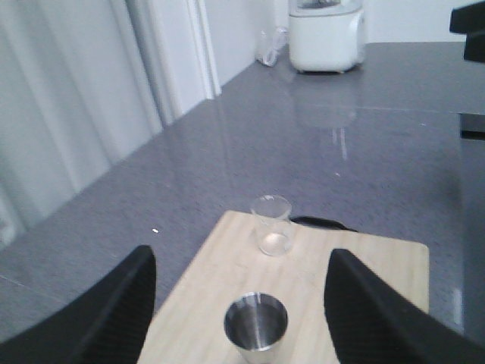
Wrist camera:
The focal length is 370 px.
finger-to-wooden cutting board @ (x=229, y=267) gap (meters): 0.367
